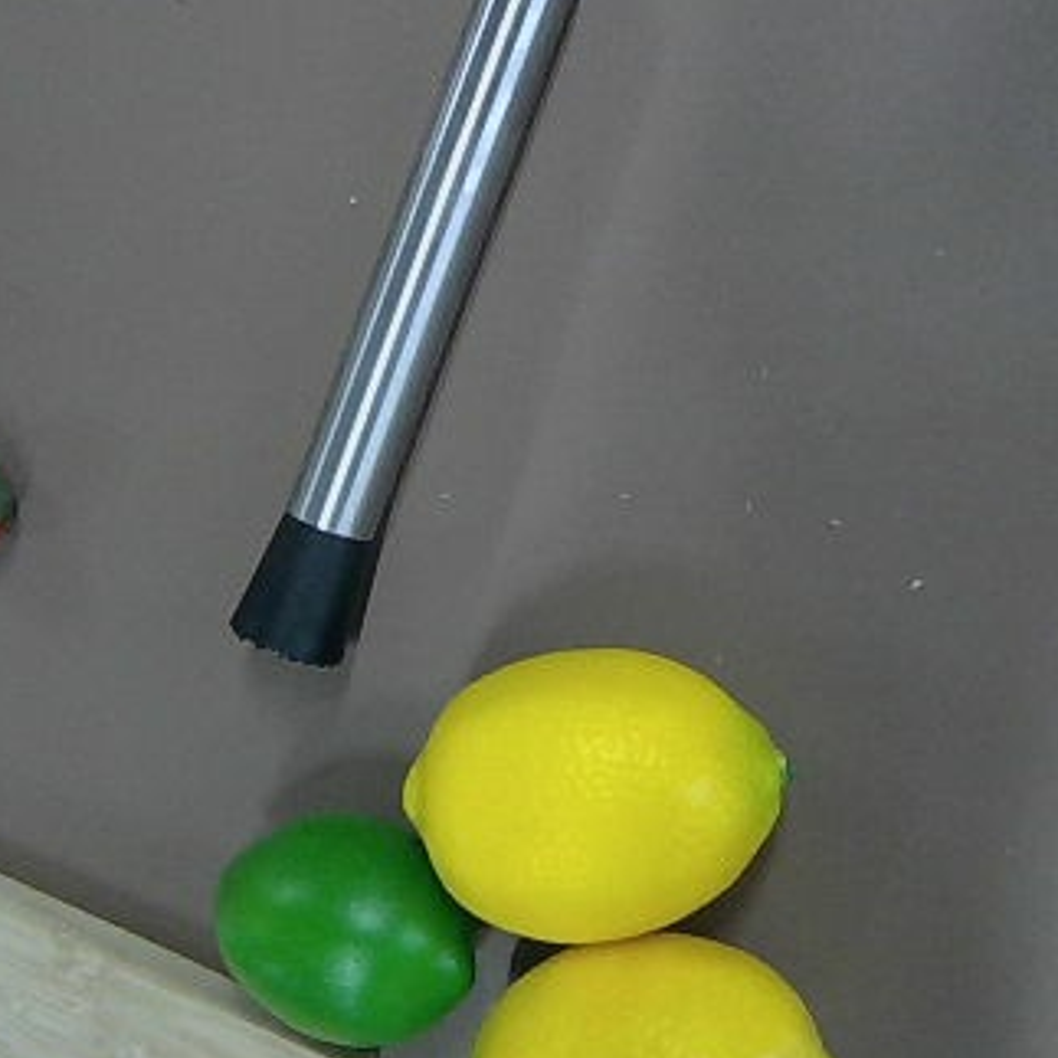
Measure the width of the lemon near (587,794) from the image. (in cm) It measures about 8.0 centimeters.
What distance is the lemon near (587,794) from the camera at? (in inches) Close to 13.4 inches.
